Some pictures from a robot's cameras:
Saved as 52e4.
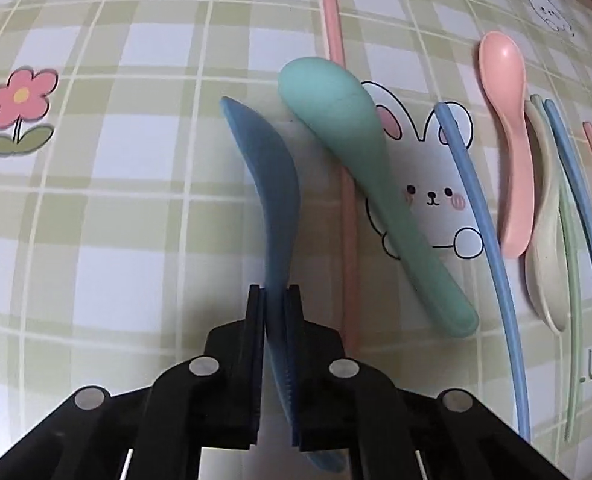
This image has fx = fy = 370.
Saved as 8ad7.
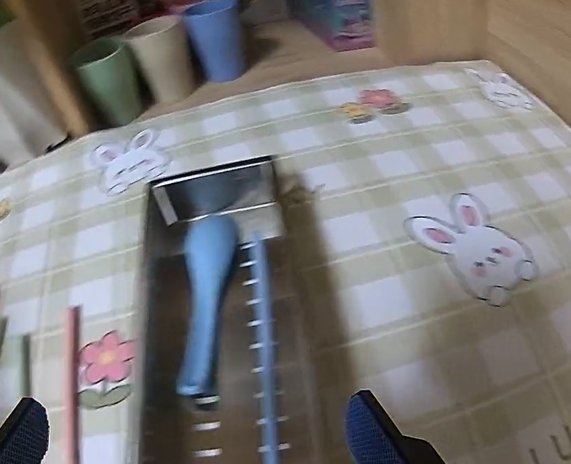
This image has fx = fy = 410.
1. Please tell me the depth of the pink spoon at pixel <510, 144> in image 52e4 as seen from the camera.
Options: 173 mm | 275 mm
173 mm
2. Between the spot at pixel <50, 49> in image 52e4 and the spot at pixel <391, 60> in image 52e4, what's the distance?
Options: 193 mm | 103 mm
193 mm
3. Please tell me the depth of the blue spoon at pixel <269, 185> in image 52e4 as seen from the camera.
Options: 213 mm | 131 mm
131 mm
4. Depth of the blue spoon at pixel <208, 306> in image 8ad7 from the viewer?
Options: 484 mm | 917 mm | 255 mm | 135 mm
255 mm
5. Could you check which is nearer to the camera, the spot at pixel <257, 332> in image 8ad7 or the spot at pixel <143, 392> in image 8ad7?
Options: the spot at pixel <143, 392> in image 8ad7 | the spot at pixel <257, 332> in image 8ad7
the spot at pixel <143, 392> in image 8ad7
